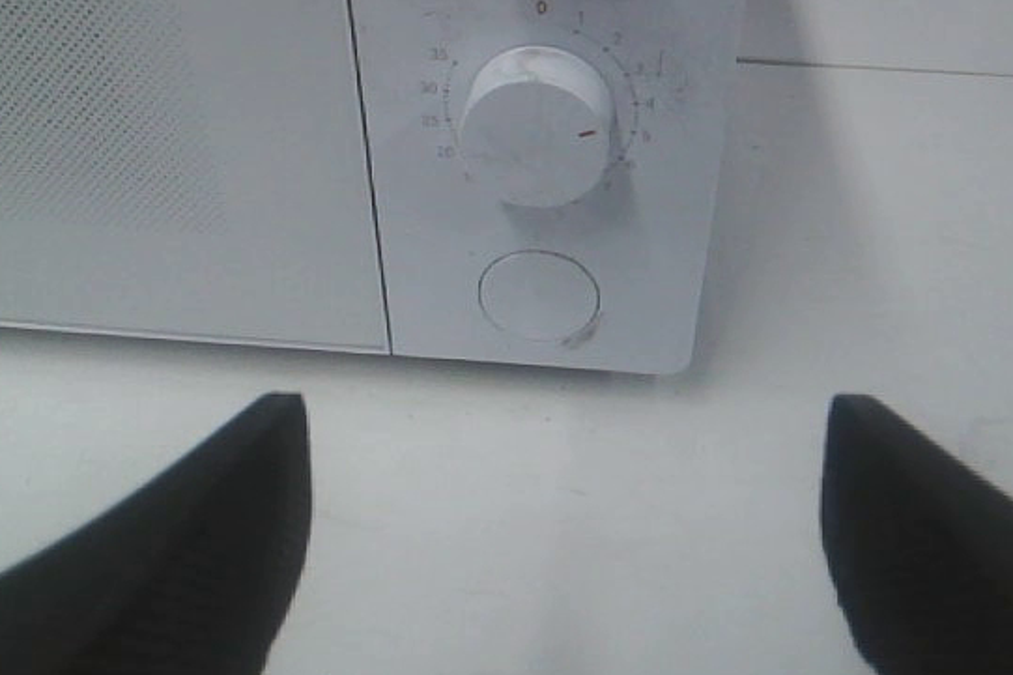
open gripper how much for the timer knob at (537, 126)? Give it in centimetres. about 3.6 cm
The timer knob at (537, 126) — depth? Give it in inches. about 8.7 in
